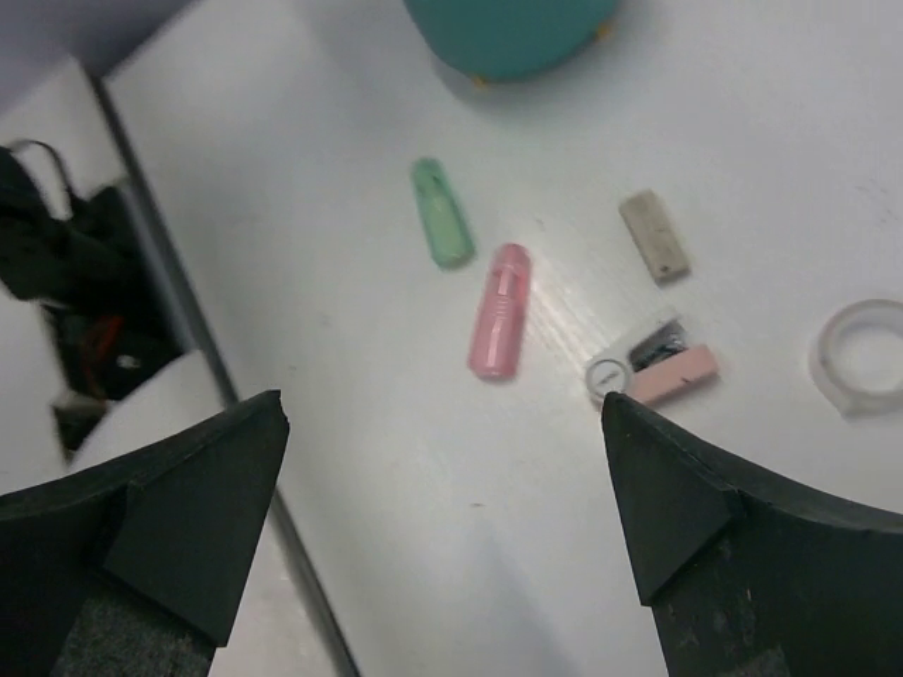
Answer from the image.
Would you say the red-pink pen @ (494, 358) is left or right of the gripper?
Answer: right
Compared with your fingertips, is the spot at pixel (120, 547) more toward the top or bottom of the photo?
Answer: Bottom
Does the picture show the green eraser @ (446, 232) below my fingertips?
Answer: No
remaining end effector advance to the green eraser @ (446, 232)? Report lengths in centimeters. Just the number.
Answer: 20.3
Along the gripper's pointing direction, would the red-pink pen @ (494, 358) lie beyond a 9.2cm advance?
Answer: Yes
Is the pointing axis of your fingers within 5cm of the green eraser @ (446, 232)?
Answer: No
